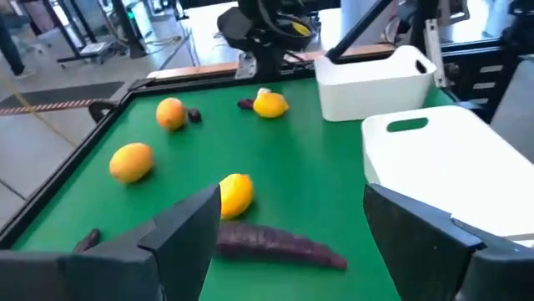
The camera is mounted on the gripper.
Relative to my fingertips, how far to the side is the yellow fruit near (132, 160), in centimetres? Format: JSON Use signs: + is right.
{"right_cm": -23.2}
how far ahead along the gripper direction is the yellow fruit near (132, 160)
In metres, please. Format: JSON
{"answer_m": 0.306}
